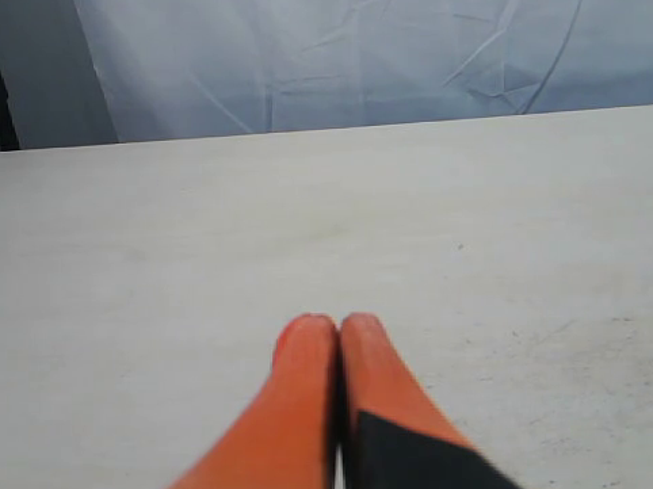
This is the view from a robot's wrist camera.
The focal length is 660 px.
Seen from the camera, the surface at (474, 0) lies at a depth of 64 centimeters.
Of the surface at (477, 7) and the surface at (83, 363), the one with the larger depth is the surface at (477, 7).
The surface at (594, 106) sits 69 centimeters from the camera.
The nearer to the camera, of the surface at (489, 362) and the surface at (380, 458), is the surface at (380, 458).
